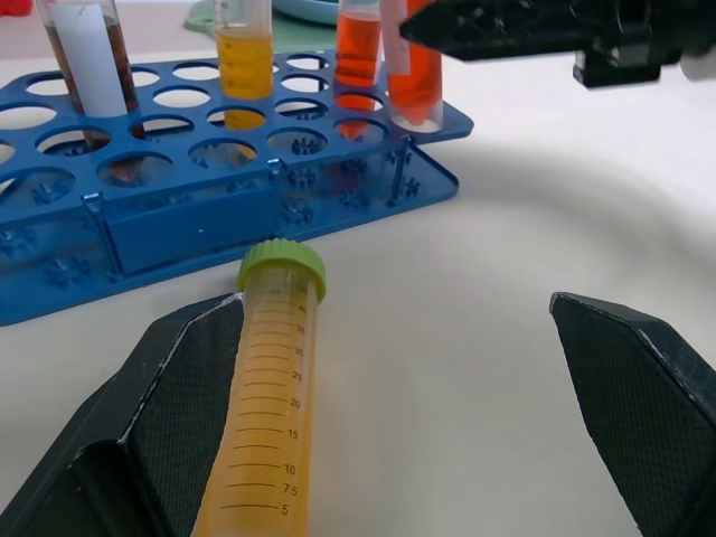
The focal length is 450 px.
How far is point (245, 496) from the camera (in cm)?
11.0
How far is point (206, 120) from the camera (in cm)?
21.3
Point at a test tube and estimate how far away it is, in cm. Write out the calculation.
Pixel: (414, 66)
Opposite edges: (386, 68), (441, 62)
Size in the image = sqrt((441 - 386)^2 + (68 - 62)^2) = 55 px
Actual size: about 2.7 cm
Depth = focal length * actual size / size in the image = 450 * 2.7 / 55 = 22.1 cm
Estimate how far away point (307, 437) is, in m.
0.13
